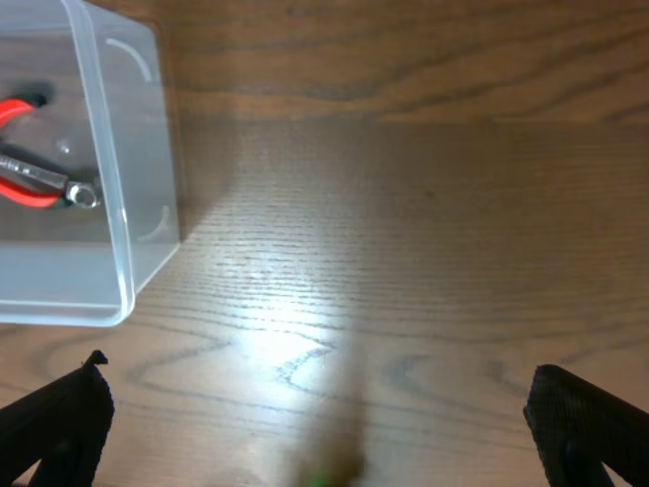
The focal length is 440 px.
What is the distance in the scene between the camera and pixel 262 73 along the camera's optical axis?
0.954 ft

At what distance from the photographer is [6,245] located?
36.1 centimetres

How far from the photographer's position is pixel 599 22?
0.258 metres

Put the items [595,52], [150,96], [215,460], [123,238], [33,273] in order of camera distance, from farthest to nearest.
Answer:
[215,460]
[33,273]
[150,96]
[595,52]
[123,238]

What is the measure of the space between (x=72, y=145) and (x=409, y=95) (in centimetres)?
24.7

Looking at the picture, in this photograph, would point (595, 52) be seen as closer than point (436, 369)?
Yes

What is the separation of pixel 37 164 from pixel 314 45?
23.1 cm

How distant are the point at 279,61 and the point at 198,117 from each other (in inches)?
2.73

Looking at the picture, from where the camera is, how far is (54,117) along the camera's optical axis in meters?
0.316

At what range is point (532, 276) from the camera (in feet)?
1.041

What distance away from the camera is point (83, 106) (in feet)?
1.020

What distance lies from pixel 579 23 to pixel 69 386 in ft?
1.016

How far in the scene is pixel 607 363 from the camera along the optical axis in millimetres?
333

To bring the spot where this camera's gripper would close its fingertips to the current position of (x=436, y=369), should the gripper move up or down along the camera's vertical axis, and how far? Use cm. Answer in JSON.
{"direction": "down", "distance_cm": 6.7}

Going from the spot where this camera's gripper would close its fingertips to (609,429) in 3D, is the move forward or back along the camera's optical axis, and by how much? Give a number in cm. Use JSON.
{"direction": "back", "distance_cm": 2.4}

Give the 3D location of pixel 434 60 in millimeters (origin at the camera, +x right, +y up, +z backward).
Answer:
(69, 115, -276)

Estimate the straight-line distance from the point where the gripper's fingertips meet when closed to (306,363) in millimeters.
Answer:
280

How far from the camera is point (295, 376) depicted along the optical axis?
0.373 m

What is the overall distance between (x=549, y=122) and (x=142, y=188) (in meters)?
0.275

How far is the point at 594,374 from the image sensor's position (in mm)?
338

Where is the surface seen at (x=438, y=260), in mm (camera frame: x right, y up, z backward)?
(83, -12, -322)

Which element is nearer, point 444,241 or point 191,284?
point 444,241

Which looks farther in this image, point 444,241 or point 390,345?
point 390,345

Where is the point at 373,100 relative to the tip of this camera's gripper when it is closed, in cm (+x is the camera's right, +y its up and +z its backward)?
(3.5, 12.8, -19.4)

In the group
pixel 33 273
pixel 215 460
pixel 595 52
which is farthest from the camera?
pixel 215 460

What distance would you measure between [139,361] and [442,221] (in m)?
0.287

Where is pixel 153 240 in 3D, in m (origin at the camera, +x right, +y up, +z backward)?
(-0.127, 0.002, -0.323)
